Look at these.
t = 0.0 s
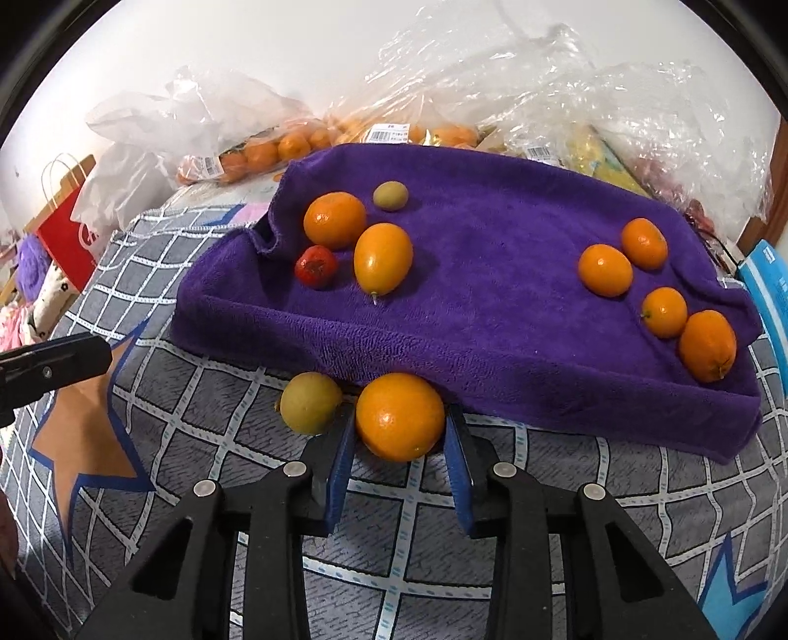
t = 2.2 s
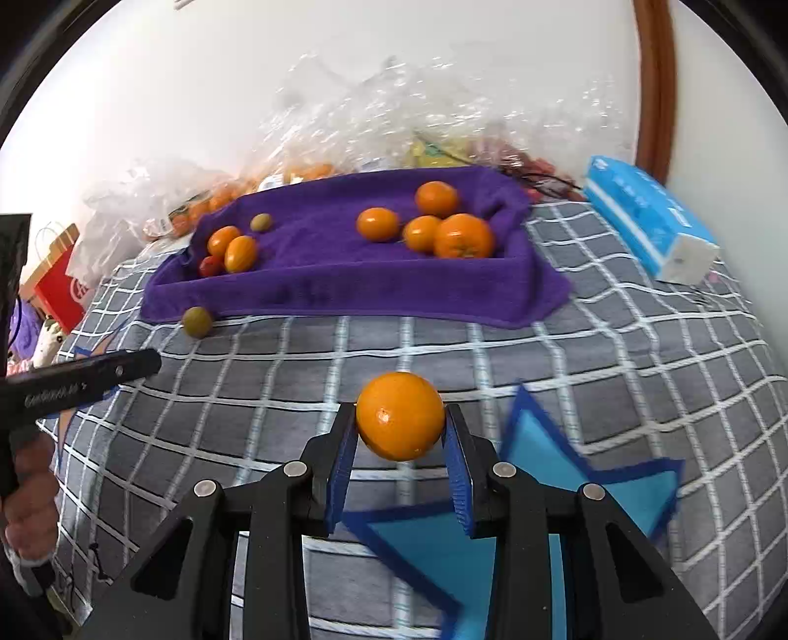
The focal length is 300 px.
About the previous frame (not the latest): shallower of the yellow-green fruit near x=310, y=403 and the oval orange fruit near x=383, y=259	yellow-green fruit
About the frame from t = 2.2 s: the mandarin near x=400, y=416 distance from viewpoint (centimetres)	10
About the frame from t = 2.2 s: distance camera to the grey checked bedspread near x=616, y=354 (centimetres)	14
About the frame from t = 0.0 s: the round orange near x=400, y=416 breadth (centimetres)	3
